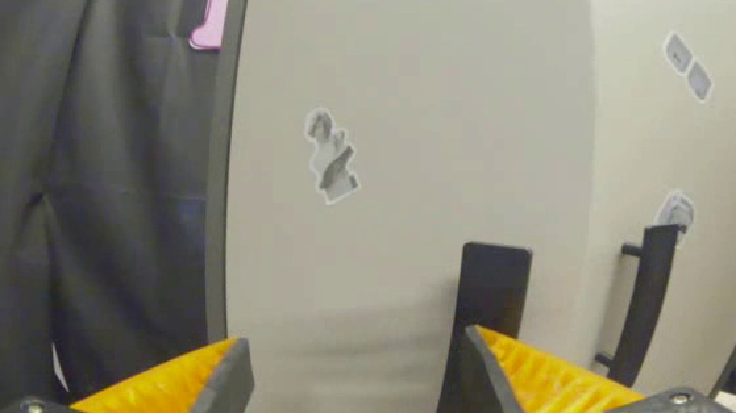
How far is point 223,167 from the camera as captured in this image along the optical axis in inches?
13.23

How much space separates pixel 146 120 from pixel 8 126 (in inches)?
13.53

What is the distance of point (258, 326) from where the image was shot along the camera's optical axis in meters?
0.325

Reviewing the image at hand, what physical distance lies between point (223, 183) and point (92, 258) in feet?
2.389

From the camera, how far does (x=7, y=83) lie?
0.633m

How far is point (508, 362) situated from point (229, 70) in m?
0.321

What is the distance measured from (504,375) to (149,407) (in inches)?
4.06

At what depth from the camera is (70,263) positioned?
31.84 inches

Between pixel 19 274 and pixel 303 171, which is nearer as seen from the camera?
pixel 303 171

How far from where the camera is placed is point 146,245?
2.793 feet

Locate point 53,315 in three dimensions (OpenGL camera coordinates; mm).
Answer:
(-759, -351, -796)

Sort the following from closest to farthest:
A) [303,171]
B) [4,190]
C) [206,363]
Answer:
[206,363]
[303,171]
[4,190]

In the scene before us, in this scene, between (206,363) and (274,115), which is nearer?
(206,363)

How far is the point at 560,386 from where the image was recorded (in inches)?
4.18

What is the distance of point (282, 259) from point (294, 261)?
1.2 centimetres

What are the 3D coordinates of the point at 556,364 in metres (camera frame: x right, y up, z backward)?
(0.060, -0.061, -0.119)

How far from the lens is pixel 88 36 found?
799mm

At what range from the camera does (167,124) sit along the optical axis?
2.769 ft

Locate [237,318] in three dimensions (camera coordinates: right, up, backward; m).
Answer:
(-0.109, -0.113, -0.339)

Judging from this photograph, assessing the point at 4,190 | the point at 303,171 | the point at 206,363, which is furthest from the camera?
the point at 4,190

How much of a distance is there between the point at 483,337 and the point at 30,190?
100.8cm

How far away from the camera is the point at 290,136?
29.5cm

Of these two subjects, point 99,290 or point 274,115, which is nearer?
point 274,115
